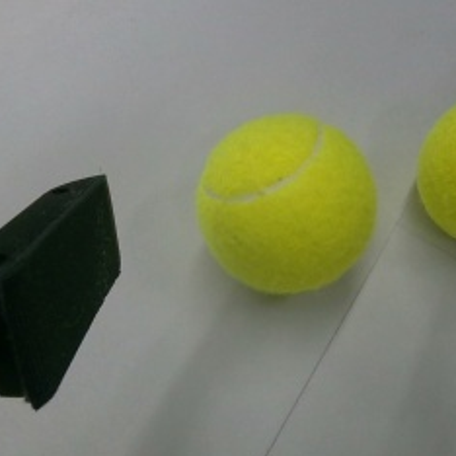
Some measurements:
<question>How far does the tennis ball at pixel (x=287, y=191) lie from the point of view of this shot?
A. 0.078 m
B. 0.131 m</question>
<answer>B.</answer>
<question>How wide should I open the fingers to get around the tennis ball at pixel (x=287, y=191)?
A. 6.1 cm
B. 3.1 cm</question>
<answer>A.</answer>
